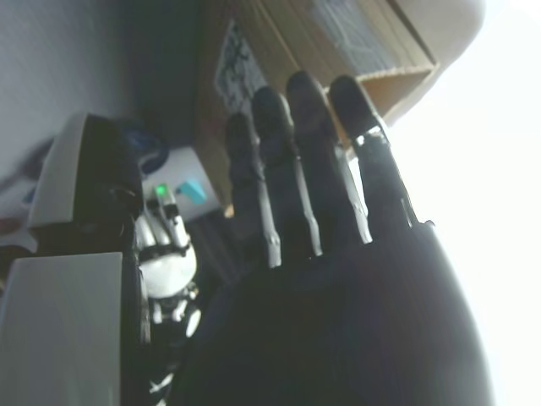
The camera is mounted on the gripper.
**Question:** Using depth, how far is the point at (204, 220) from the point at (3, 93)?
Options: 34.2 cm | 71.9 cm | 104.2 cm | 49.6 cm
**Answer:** 71.9 cm

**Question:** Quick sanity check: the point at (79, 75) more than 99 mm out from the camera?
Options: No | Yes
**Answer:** Yes

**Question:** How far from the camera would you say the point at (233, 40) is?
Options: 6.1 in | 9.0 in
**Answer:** 9.0 in

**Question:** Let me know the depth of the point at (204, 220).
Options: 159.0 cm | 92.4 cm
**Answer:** 92.4 cm

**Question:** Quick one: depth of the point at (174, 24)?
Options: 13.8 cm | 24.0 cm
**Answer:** 24.0 cm

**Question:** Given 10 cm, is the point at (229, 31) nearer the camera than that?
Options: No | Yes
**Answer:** No

